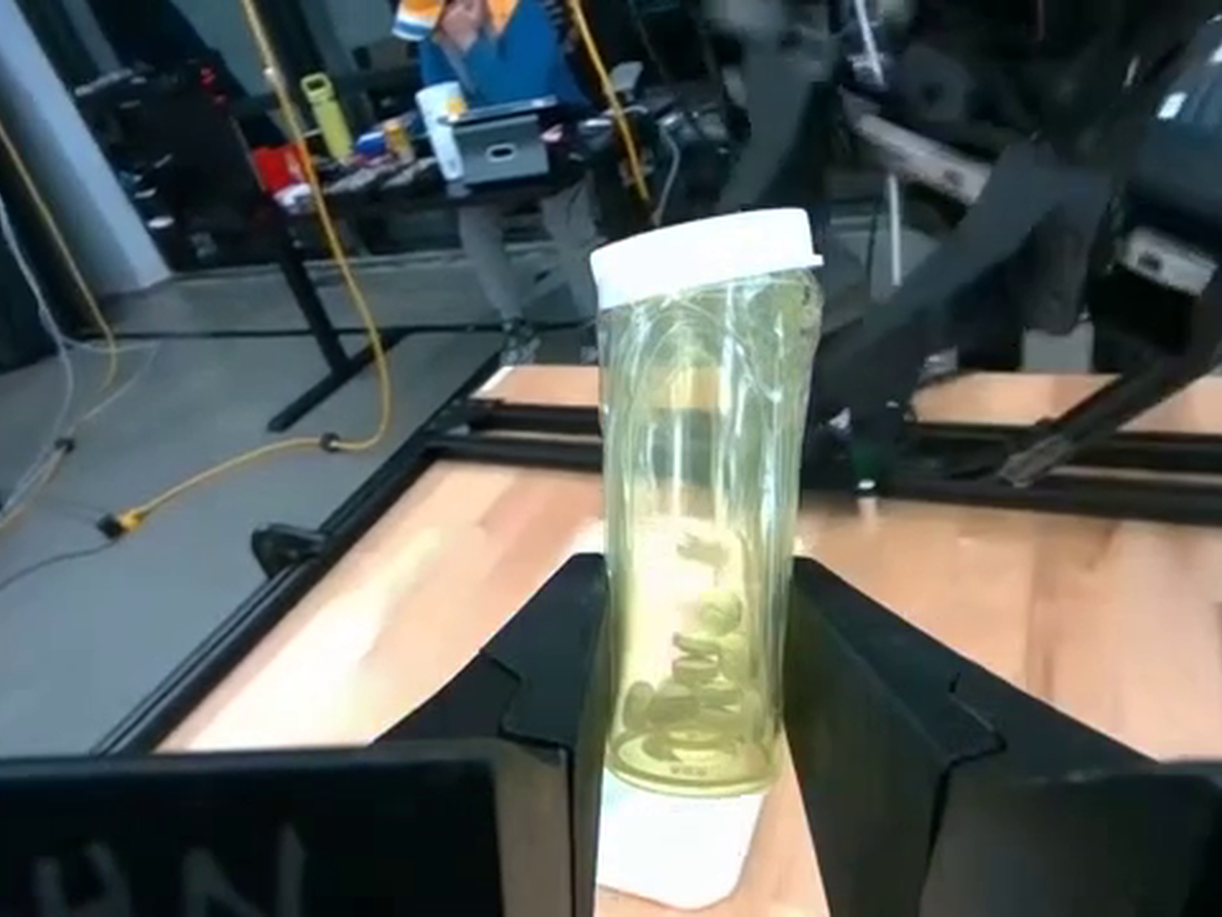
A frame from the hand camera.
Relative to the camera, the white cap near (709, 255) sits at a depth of 0.09 m.
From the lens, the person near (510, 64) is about 2.51 m away.
